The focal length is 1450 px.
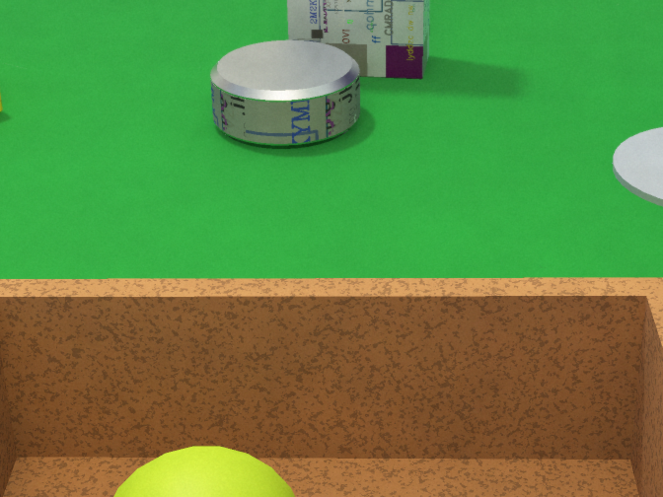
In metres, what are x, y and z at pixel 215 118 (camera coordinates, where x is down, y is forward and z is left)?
(-0.074, 0.821, 0.066)

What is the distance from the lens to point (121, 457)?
55.5cm

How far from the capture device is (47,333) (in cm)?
52.8

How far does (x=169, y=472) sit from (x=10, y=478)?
0.443 ft

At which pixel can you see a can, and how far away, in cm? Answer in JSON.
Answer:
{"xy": [285, 94], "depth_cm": 78.7}

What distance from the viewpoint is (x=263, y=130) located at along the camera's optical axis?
796mm

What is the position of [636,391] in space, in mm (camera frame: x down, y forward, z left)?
(53, 533, -112)

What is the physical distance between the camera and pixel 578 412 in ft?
1.766

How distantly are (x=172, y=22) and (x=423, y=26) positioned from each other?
20.2 centimetres

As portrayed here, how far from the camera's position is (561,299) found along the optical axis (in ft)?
1.689

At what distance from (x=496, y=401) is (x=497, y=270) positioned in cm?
15.2

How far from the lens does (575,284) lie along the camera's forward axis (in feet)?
1.709

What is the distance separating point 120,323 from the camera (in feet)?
1.724

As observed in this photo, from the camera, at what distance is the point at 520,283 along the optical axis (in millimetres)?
522
